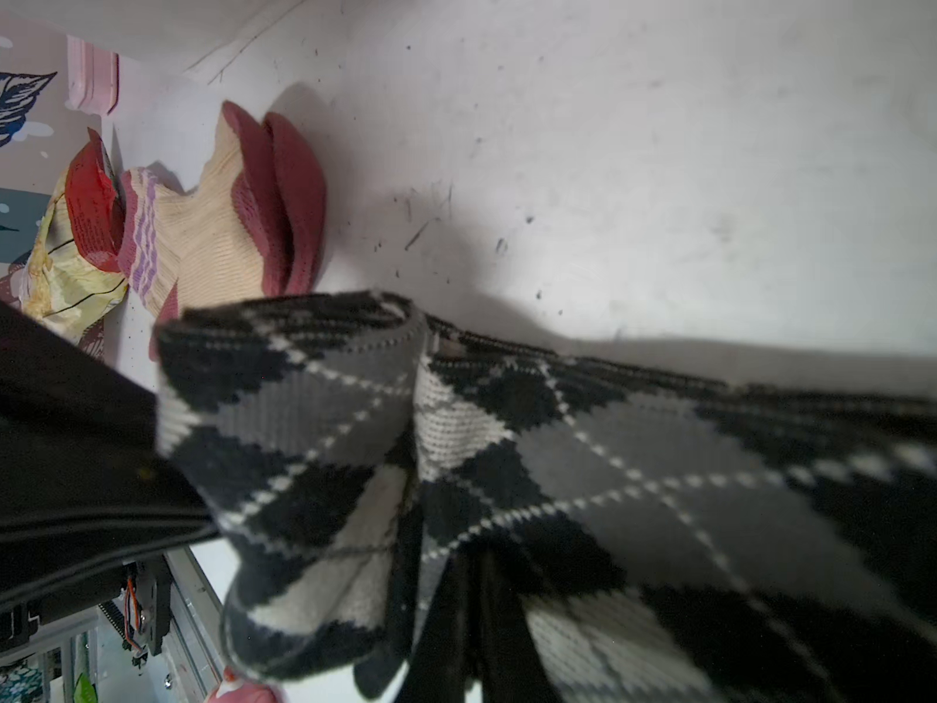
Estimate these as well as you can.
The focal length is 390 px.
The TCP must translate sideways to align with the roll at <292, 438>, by 0.031 m to the left.
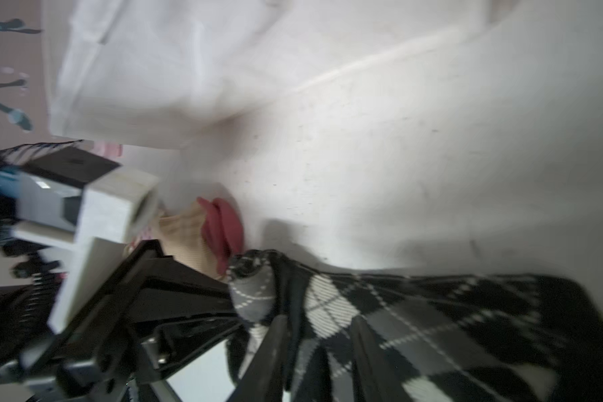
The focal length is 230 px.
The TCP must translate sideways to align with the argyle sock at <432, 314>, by 0.052 m to the right.
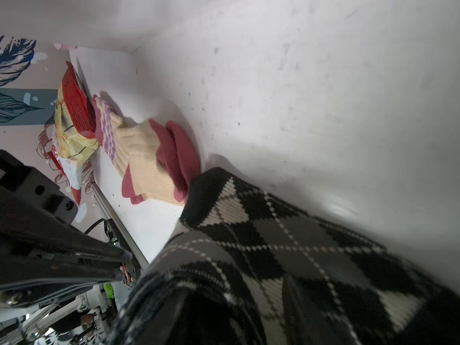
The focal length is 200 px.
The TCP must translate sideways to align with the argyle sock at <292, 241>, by 0.028 m to the right.
